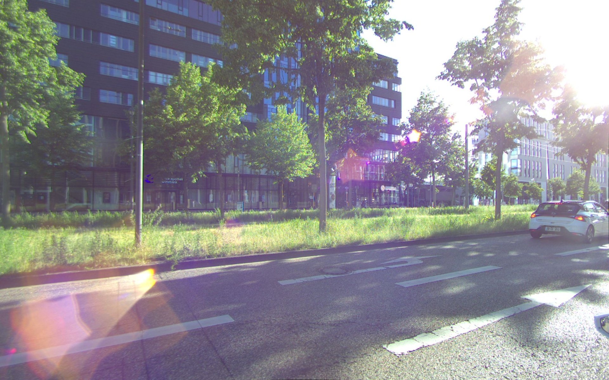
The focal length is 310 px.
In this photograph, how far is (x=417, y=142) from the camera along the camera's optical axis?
29.0m

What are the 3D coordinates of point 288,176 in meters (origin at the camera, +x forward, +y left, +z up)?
(32.56, 1.91, 1.54)

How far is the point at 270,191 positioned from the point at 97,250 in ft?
141

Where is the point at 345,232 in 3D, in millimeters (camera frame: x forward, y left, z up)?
(9532, -1175, -1193)

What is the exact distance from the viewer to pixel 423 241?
33.3 ft

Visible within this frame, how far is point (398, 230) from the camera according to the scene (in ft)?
33.1

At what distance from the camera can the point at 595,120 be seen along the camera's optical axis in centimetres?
1978

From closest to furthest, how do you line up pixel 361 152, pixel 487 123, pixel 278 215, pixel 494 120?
pixel 494 120
pixel 487 123
pixel 278 215
pixel 361 152

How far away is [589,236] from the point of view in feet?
39.7

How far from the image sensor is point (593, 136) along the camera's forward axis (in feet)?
60.0

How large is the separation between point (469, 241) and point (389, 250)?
3579 millimetres

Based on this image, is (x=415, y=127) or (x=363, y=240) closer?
(x=363, y=240)

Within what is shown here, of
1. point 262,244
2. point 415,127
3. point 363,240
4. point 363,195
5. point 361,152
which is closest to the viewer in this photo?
point 262,244

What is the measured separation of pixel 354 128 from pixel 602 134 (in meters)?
14.5

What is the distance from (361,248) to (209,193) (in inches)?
1505

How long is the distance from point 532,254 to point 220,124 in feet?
55.0

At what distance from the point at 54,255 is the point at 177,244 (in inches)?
96.9

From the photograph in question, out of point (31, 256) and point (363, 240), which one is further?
point (363, 240)

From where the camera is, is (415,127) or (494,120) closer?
(494,120)

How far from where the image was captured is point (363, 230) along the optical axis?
30.7ft

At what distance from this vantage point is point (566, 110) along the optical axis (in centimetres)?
1909

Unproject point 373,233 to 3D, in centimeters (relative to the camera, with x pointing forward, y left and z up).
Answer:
(1017, -216, -130)

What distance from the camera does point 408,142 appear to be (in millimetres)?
30036
